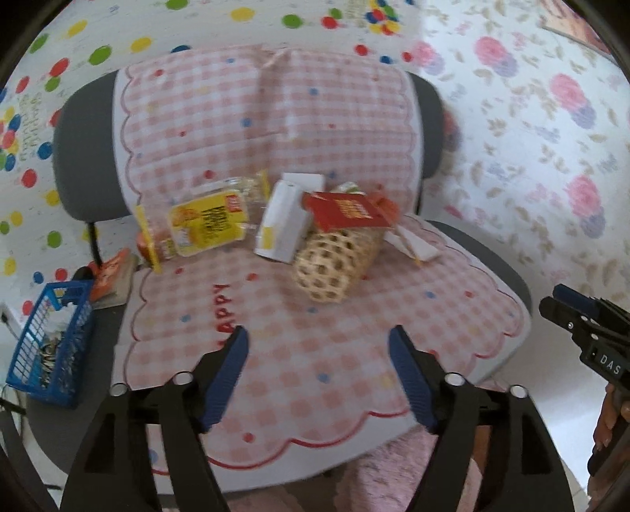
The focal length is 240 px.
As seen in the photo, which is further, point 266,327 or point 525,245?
point 525,245

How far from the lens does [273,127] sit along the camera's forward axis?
340mm

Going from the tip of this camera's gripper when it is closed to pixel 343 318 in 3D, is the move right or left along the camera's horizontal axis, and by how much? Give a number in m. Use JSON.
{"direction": "right", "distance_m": 0.030}

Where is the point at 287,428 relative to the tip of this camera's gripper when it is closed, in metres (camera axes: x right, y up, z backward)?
(-0.024, -0.098, -0.038)

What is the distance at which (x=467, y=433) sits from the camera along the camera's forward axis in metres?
0.045

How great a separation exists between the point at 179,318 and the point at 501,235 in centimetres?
78.4

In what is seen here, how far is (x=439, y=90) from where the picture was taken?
1.803ft

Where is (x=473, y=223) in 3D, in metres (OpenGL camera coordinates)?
(0.489, 0.141, -0.635)

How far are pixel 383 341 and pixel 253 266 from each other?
0.198 meters

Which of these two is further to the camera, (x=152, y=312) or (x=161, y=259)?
(x=161, y=259)

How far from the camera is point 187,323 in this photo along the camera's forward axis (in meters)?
0.248

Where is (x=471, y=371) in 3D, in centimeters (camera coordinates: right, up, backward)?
(18.1, -12.1, -22.4)

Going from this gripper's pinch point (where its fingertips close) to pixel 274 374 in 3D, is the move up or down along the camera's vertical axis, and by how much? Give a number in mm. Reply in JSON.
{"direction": "down", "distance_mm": 63}

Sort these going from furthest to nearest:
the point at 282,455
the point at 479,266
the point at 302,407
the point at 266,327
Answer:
the point at 479,266 → the point at 266,327 → the point at 302,407 → the point at 282,455

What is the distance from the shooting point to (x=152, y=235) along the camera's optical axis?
0.304m

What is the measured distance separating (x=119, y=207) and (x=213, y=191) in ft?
0.590

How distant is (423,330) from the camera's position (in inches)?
10.35

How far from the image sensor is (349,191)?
0.395 metres

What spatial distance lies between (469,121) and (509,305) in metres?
0.558

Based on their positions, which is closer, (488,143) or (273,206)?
(273,206)

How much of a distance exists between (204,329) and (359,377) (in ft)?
0.566

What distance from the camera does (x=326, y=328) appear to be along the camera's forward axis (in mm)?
252

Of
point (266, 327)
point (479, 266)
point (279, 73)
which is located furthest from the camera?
point (479, 266)

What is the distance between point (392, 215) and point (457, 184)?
369 millimetres

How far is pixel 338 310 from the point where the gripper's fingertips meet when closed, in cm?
14.6

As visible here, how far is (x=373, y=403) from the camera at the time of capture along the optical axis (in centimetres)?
19.9

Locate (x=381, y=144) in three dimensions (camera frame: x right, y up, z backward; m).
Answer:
(0.129, 0.246, -0.426)
